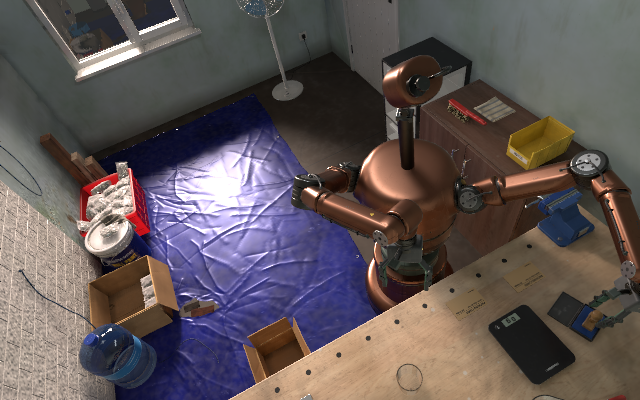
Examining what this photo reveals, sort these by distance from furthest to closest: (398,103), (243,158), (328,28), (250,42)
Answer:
(328,28)
(250,42)
(243,158)
(398,103)

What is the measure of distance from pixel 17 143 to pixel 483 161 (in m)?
2.938

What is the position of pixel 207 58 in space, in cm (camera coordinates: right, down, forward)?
(-108.6, -136.6, 375.4)

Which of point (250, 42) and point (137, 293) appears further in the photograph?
point (250, 42)

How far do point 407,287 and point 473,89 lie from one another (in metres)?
1.213

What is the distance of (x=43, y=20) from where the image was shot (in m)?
3.076

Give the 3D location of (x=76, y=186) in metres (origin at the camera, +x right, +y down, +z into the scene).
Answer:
(-2.012, -0.112, 3.212)

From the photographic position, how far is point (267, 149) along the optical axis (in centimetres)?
346.2

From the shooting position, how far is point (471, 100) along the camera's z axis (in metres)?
2.208

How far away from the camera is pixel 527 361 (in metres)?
1.239

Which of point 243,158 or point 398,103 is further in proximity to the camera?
point 243,158

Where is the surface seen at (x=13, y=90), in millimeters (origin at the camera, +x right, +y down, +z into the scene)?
(-2316, -827, 2937)

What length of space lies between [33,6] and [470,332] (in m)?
3.733

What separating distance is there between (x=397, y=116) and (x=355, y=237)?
5.172 feet

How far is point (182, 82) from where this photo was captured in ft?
12.469

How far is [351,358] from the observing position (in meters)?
1.355

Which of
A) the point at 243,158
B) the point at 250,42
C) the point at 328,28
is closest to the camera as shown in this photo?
the point at 243,158

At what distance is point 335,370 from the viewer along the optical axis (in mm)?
1339

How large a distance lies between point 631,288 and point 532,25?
1308mm

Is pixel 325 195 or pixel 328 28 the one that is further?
pixel 328 28

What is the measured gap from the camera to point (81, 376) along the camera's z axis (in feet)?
6.851

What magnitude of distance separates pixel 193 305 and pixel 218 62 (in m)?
2.404

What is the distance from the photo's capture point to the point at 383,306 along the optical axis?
7.140ft
